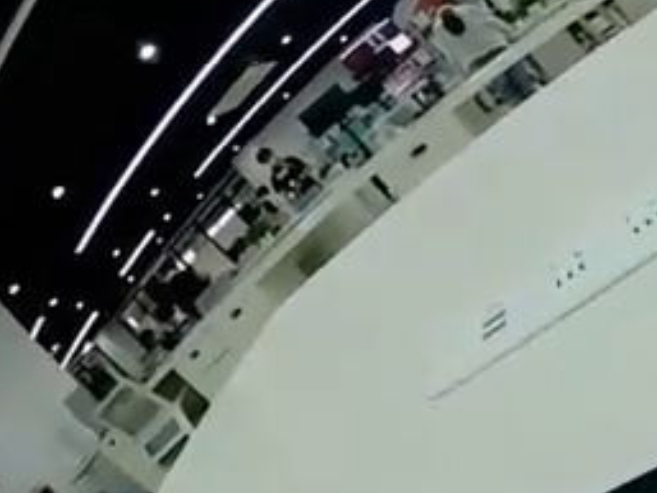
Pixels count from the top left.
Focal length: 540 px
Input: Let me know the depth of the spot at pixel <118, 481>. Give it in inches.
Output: 137.6 in
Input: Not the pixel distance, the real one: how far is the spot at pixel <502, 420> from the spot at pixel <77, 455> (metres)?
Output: 4.427 m
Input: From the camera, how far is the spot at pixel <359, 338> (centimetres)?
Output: 42.2 cm
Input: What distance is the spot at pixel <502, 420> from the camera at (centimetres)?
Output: 18.3 cm
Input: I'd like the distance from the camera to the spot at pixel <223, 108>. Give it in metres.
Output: 5.939 m
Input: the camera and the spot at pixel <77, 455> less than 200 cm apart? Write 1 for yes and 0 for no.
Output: 0
